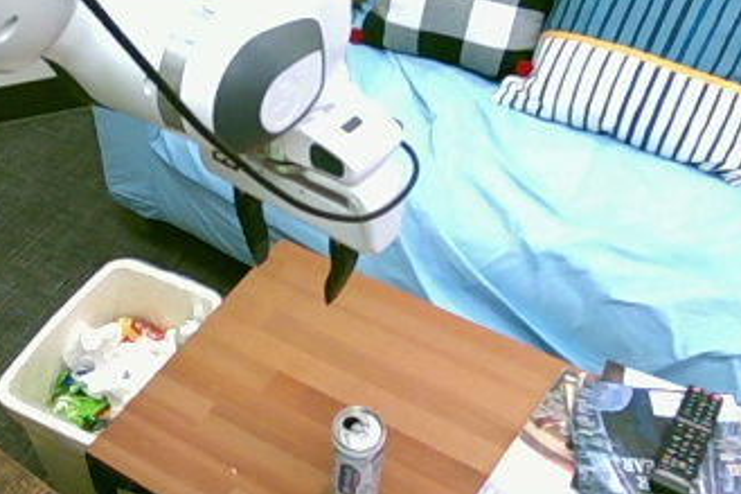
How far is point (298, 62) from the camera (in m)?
0.580
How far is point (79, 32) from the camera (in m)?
0.406
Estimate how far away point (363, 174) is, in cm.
67.6
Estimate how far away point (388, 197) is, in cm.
70.3
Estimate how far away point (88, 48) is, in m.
0.600
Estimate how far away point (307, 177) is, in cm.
73.7
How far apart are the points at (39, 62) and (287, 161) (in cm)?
34.0
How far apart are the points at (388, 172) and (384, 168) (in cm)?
0.5
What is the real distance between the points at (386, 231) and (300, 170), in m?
0.087
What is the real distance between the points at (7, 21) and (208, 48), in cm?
21.6
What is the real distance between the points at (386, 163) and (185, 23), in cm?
20.4
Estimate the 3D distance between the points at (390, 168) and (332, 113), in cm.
6.4
